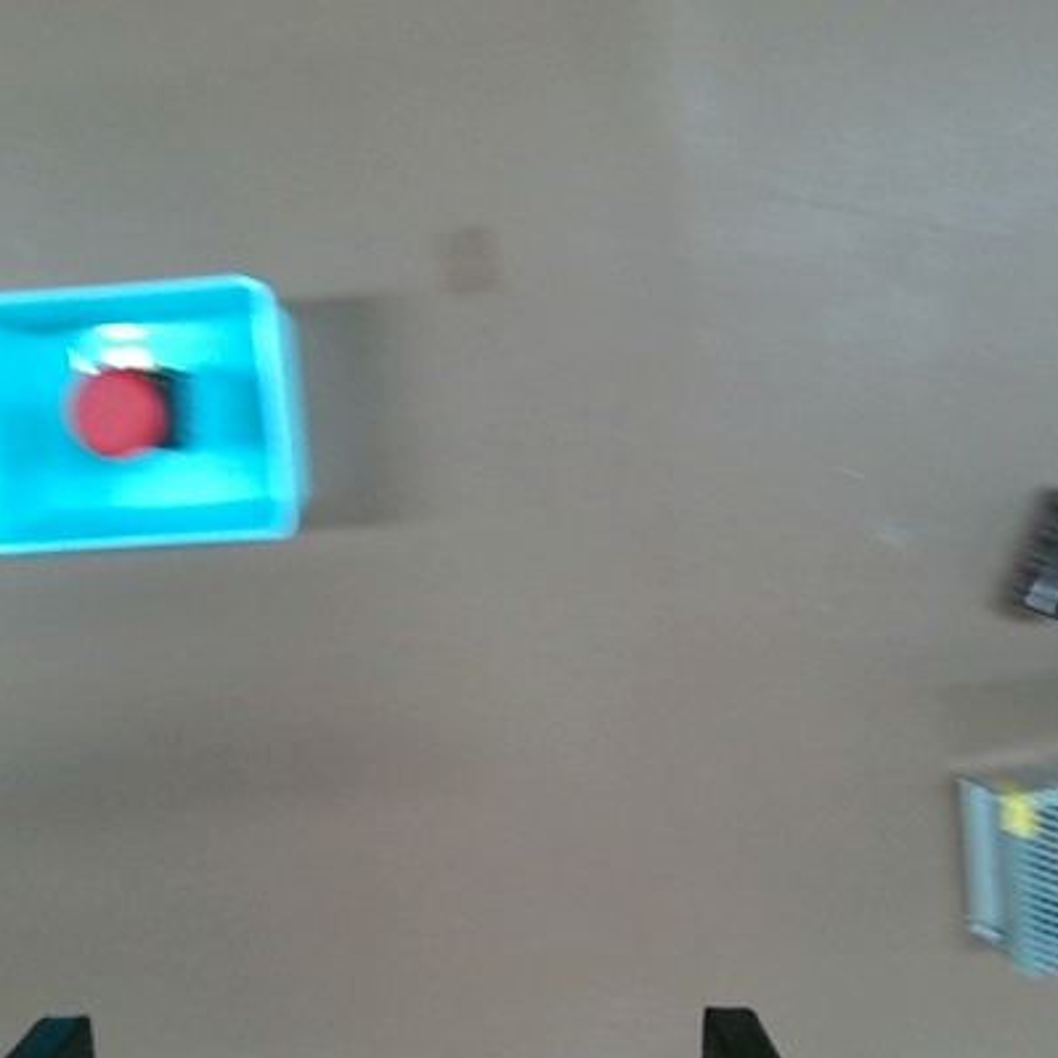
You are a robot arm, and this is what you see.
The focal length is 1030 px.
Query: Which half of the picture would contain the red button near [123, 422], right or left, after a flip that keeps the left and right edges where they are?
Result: left
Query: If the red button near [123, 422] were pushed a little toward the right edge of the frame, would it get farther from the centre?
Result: no
